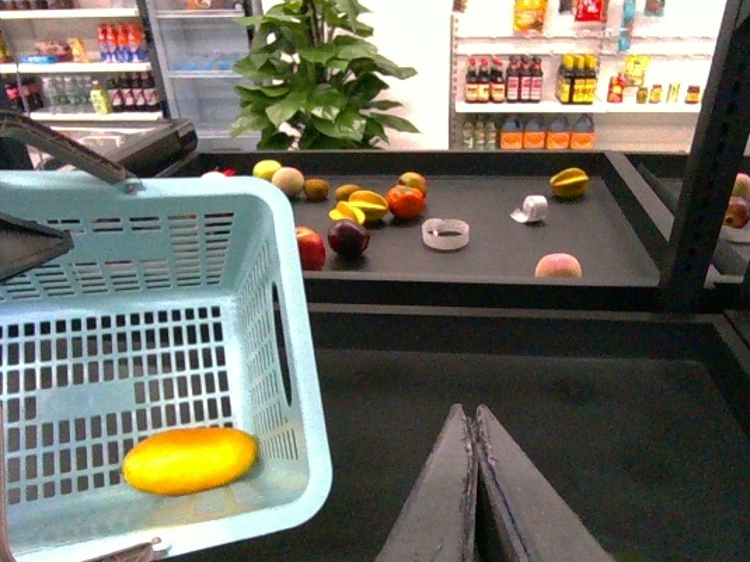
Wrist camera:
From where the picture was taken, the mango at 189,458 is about 52.3 centimetres away.
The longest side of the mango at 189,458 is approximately 12.5 centimetres.
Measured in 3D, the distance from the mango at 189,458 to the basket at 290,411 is 13.8 centimetres.
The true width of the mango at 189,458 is 6.2 centimetres.
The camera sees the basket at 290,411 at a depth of 46.0 centimetres.
